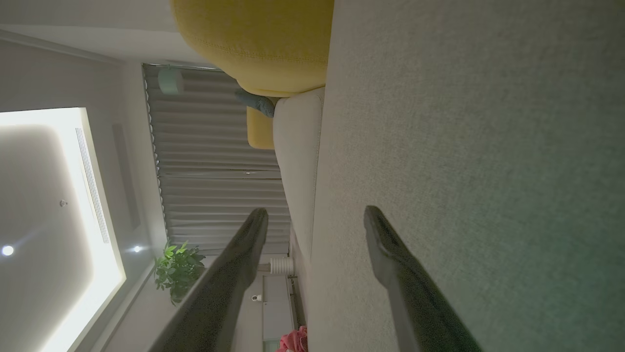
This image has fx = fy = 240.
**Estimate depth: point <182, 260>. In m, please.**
3.383

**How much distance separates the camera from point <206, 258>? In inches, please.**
162.2

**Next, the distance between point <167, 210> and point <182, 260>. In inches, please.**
40.9

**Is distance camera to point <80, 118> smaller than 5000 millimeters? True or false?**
True

